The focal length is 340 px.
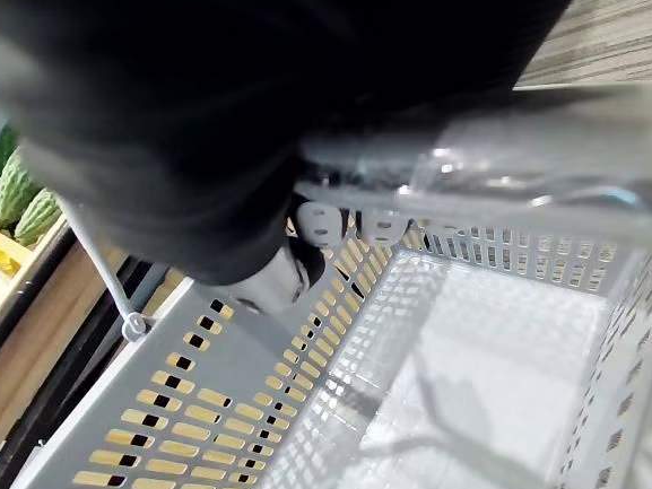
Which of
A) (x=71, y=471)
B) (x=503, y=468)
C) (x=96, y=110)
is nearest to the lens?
(x=96, y=110)

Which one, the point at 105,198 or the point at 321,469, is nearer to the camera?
the point at 105,198

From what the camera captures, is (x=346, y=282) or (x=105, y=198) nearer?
(x=105, y=198)

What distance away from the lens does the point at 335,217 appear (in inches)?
3.69

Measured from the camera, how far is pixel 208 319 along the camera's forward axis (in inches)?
8.09

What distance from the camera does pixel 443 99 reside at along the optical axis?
6.1cm

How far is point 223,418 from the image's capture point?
0.24 m

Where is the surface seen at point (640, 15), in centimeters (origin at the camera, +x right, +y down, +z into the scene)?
(85.8, -62.7, 94.4)

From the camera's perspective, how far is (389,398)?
0.982ft

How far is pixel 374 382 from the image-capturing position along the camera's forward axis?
31.1cm

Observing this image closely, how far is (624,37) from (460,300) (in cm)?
108.8

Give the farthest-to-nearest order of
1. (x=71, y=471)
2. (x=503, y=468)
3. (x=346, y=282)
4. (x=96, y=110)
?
(x=346, y=282), (x=503, y=468), (x=71, y=471), (x=96, y=110)

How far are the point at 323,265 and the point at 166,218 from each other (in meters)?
0.07

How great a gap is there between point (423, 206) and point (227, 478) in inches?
11.23

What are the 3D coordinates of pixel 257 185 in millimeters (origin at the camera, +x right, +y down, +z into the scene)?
(-14, -12, 68)

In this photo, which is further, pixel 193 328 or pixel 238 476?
pixel 238 476

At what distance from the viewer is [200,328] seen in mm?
202

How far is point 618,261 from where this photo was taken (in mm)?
245

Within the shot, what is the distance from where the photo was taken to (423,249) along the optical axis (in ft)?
1.17

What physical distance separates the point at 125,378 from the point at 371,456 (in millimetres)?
207

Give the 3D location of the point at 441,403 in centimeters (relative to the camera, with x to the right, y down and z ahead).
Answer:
(9.7, 13.4, 28.4)

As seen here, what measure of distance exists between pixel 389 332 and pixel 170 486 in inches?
8.43

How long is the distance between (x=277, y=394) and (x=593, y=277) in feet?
0.88
